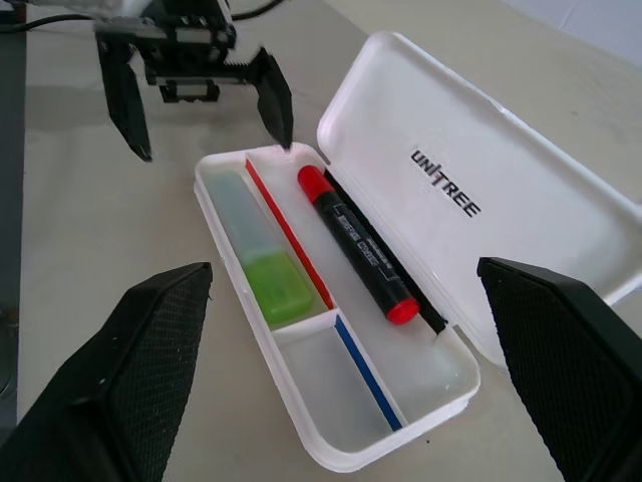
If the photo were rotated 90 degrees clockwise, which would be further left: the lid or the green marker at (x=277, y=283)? the green marker
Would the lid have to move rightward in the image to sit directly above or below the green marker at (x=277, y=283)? no
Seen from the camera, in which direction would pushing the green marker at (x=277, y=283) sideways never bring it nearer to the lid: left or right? left
